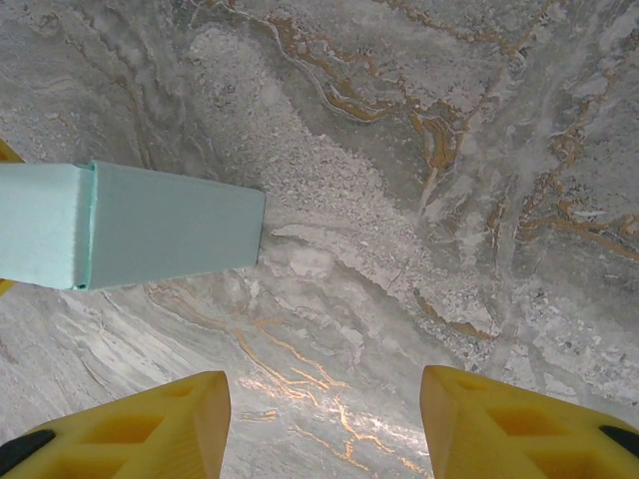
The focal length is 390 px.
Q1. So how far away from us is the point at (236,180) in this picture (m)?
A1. 0.220 m.

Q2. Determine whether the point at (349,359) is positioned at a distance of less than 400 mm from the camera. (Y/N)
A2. Y.

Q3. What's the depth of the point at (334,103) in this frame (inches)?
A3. 7.7 in.

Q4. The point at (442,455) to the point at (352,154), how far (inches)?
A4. 5.6 in.

